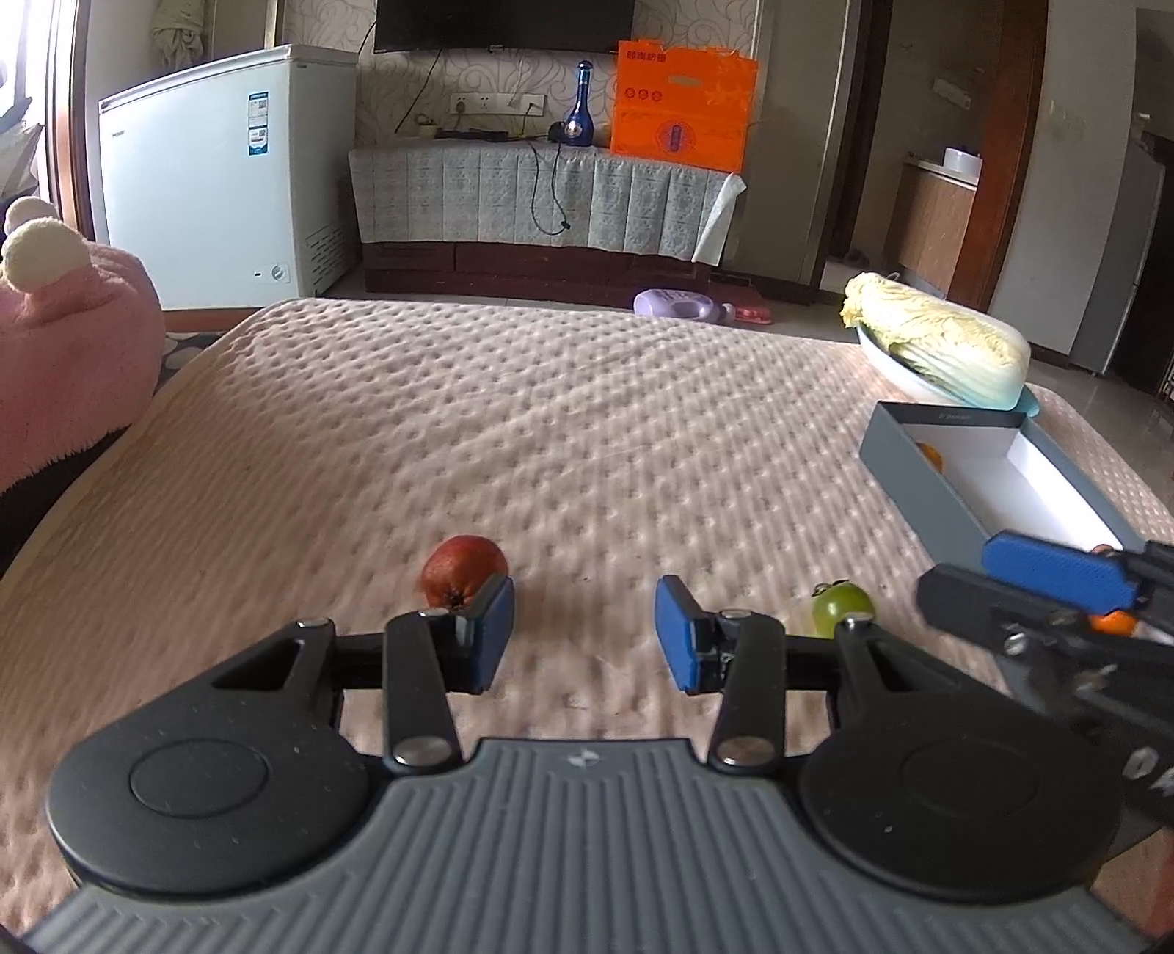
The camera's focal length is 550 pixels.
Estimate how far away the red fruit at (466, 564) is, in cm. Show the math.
Physical size ≈ 3.3 cm
Edge pixels: (425, 595), (494, 543)
Size in pixels = sqrt((494 - 425)^2 + (595 - 543)^2) = 86 px
Distance from the camera = focal length * physical size / size in pixels = 550 * 3.3 / 86 = 21.1 cm
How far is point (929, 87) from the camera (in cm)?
230.2
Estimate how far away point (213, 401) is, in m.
0.304
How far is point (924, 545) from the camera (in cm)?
26.1
